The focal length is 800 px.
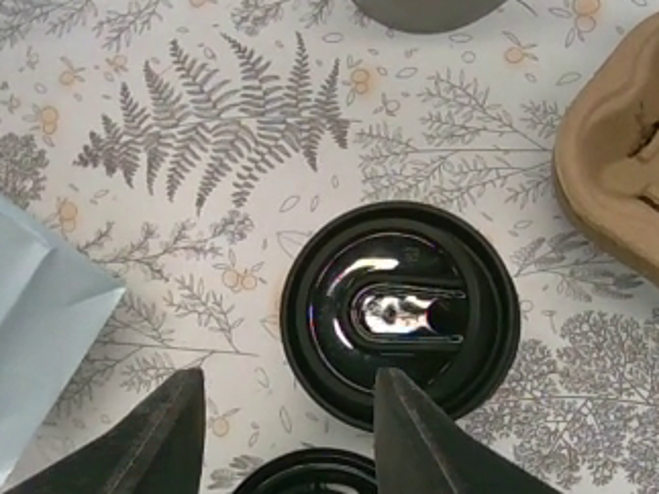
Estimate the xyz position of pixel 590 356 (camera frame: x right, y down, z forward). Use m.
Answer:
(0.122, 0.051, 0.377)

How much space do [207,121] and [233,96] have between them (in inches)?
0.77

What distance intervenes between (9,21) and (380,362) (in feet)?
1.094

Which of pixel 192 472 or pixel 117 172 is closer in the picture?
pixel 192 472

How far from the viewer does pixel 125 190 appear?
0.442 metres

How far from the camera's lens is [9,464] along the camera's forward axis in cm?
33.7

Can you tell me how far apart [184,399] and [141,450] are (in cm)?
2.5

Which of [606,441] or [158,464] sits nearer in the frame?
[158,464]

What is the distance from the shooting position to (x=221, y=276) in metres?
0.421

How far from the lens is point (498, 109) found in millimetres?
408

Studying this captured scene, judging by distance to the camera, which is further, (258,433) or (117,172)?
(117,172)

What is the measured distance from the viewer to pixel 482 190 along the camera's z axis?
0.402 meters

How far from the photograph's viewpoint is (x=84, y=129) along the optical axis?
0.454 metres

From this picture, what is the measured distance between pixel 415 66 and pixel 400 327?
17.9cm

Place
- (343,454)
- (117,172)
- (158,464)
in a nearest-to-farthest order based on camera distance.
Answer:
(158,464)
(343,454)
(117,172)

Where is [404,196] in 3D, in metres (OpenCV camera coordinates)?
(0.038, -0.025, 0.409)

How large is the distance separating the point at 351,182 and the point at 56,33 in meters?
0.203

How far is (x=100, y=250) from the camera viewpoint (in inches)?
17.29

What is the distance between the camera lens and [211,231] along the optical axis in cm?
42.7

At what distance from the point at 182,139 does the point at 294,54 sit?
0.251 ft

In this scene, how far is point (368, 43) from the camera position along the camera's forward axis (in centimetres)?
42.8

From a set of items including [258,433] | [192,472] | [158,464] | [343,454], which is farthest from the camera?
[258,433]

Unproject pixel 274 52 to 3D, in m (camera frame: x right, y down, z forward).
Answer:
(-0.030, -0.105, 0.439)
